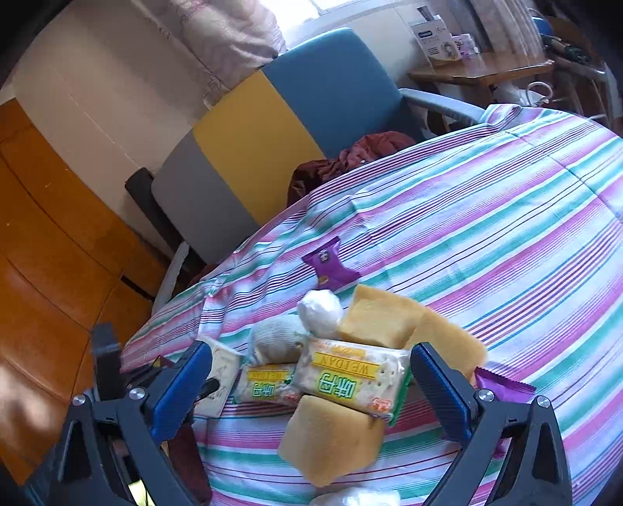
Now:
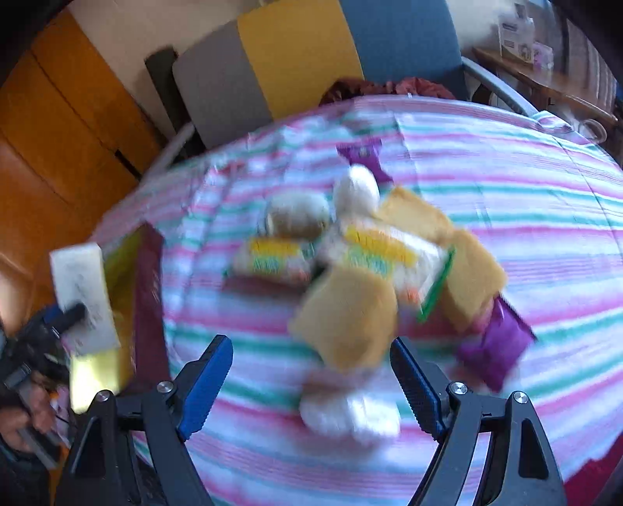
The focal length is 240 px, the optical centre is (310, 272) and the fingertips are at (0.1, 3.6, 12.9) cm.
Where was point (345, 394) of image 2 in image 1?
[343, 494]
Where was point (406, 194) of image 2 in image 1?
[368, 293]
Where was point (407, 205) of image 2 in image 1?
[371, 305]
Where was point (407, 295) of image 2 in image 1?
[374, 407]
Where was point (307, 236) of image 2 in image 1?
[291, 358]
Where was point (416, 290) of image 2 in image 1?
[381, 399]
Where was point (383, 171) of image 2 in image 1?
[348, 268]
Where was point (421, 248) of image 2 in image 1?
[383, 355]
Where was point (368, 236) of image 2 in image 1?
[332, 358]
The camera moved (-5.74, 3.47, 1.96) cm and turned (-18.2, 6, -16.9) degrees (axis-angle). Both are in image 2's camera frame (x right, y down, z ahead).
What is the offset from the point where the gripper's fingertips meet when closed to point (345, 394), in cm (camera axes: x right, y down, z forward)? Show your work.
Same point in image 1: (343, 494)
Lens distortion: too large to triangulate
Depth ≈ 14.5 cm
Right of the camera ≈ 2.4 cm
Down from the camera ≈ 8.2 cm
Offset = (right, down, depth) − fingertips = (2.4, 8.2, 14.5) − (0.1, 3.6, 12.9) = (2.3, 4.6, 1.6) cm
Would closing now pinch that exact spot? no
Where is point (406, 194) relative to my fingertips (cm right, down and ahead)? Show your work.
Same point in image 1: (368, 293)
Lens distortion: too large to triangulate
Depth ≈ 21.0 cm
Right of the camera ≈ 9.3 cm
Down from the camera ≈ -7.5 cm
Offset = (right, down, depth) − fingertips = (9.3, -7.5, 21.0) − (0.1, 3.6, 12.9) = (9.2, -11.1, 8.1) cm
Would closing now pinch that exact spot? no
